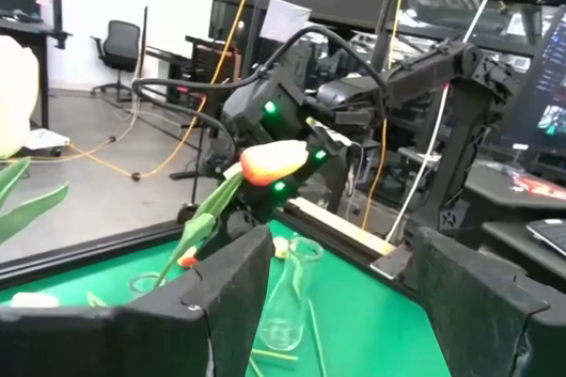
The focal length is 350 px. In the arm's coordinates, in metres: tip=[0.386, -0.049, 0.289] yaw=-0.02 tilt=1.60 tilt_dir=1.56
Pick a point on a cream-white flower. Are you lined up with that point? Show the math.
Cream-white flower: at (0, 72)
Spot straight below the gripper: below the image
Gap right in the image ≈ -0.149 m
Gap up in the image ≈ 0.054 m
Image right, in the arm's axes = (cos(yaw), sin(yaw)) = (cos(-0.02), sin(-0.02)) = (1.000, -0.020)
Image up, in the arm's axes = (-sin(yaw), cos(yaw)) = (0.020, 1.000)
Move = gap right × image right + gap up × image up = -0.149 × (1.000, -0.020) + 0.054 × (0.020, 1.000) = (-0.148, 0.057) m
New position = tip + move = (0.386, -0.049) + (-0.148, 0.057) = (0.238, 0.008) m
Distance to move = √((-0.148)² + 0.057²) = 0.159 m
Lined up (within 0.02 m)? 0.159 ≥ 0.02, so no
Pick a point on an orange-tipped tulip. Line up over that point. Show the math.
Orange-tipped tulip: at (273, 159)
Spot straight below the gripper: below the image
Gap right in the image ≈ -0.034 m
Gap up in the image ≈ 0.217 m
Image right, in the arm's axes = (cos(yaw), sin(yaw)) = (cos(-0.02), sin(-0.02)) = (1.000, -0.020)
Image up, in the arm's axes = (-sin(yaw), cos(yaw)) = (0.020, 1.000)
Move = gap right × image right + gap up × image up = -0.034 × (1.000, -0.020) + 0.217 × (0.020, 1.000) = (-0.030, 0.218) m
New position = tip + move = (0.386, -0.049) + (-0.030, 0.218) = (0.356, 0.169) m
Distance to move = √((-0.030)² + 0.218²) = 0.220 m
Lined up to begin with (within 0.02 m)? 0.220 ≥ 0.02, so no
